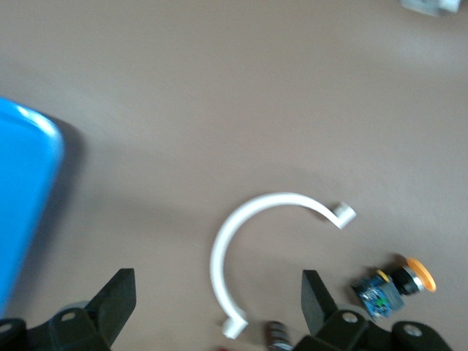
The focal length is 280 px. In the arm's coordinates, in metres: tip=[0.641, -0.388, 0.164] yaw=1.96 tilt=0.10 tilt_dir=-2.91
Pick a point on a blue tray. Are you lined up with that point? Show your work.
Blue tray: pixel (31, 144)
Going straight down, the gripper lands at: (225, 237)
Error right in the image: about -0.222 m
Error up in the image: about 0.106 m
Image right, in the arm's axes = (cos(yaw), sin(yaw)) = (cos(1.96), sin(1.96)) = (-0.379, 0.925)
Image up, in the arm's axes = (-sin(yaw), cos(yaw)) = (-0.925, -0.379)
Move = error right * image right + error up * image up = -0.222 * (-0.379, 0.925) + 0.106 * (-0.925, -0.379) = (-0.014, -0.246) m
Goal = tip + move = (0.641, -0.388) + (-0.014, -0.246) = (0.627, -0.634) m
Distance to move = sqrt((-0.014)^2 + (-0.246)^2) = 0.246 m
Lined up (within 0.02 m)? 0.246 >= 0.02, so no
